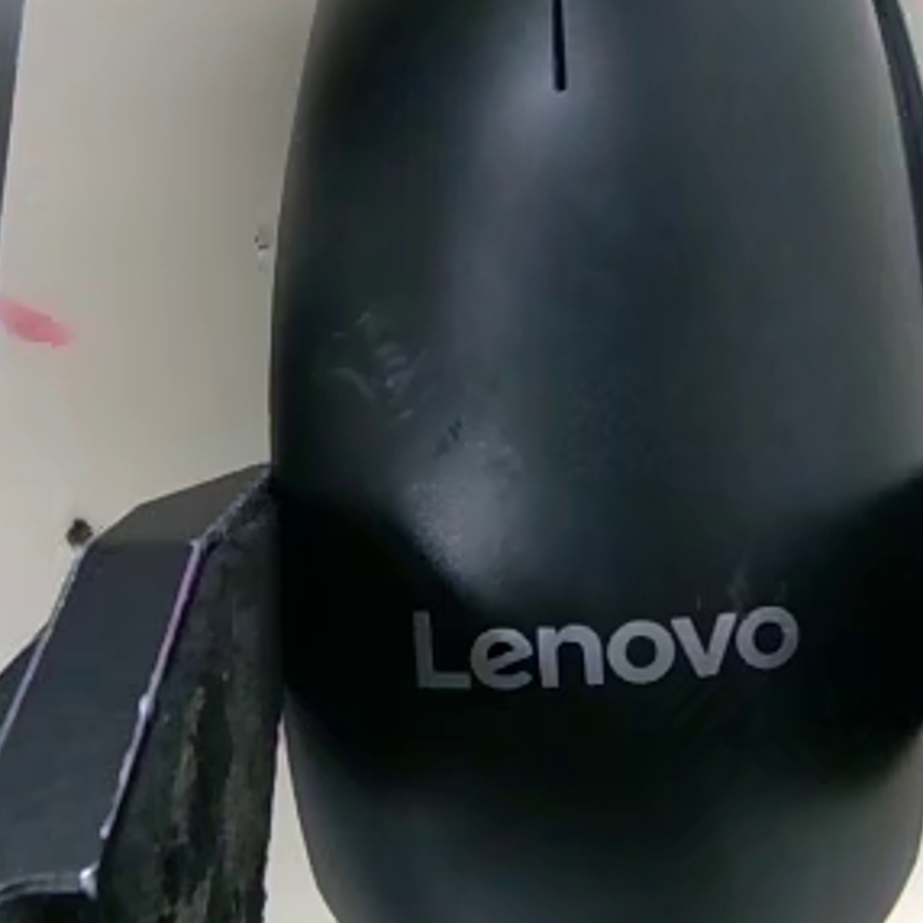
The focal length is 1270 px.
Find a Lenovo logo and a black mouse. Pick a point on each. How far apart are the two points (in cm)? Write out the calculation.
Lenovo logo: at (511, 659), depth ~ 8.5 cm
Black mouse: at (605, 343), depth ~ 8.8 cm
Difference in the image plane ~ 2.2 cm
Depth difference = 8.8 - 8.5 = 0.3 cm
Straight-line distance = sqrt(difference in the image plane**2 + depth difference**2) = sqrt(2.2**2 + 0.3**2) = 2.2 cm
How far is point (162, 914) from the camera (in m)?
0.062
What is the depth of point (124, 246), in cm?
15.1
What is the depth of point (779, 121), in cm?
9.6
